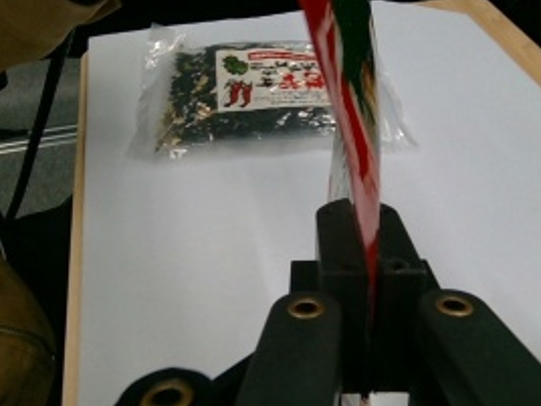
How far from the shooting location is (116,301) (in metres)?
0.345

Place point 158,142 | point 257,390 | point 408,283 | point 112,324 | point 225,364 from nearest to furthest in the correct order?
point 257,390 → point 408,283 → point 225,364 → point 112,324 → point 158,142

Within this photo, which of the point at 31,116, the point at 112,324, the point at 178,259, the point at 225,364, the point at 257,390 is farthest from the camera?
the point at 31,116

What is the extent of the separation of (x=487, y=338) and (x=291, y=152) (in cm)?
38.1

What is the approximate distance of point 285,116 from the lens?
1.449 ft

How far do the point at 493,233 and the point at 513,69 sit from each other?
0.260 meters

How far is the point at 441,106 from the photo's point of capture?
469 mm

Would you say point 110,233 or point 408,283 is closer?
point 408,283

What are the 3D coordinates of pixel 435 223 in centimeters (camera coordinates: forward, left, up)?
(37.2, -14.4, -1.8)

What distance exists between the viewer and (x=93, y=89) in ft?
1.675

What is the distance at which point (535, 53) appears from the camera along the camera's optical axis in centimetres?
55.5

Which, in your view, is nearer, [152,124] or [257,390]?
[257,390]

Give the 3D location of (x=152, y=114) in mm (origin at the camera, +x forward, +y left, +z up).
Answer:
(467, 120, 92)

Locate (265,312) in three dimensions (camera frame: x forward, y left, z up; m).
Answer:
(0.331, 0.003, -0.082)

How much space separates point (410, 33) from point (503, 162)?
0.243 metres

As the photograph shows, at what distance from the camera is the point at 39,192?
1307 millimetres

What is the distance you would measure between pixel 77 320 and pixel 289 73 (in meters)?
0.312

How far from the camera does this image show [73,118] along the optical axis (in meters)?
1.498

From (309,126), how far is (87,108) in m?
0.242

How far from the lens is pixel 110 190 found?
0.415m

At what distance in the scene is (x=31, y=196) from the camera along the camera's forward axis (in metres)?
1.298

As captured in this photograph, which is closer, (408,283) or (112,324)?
(408,283)
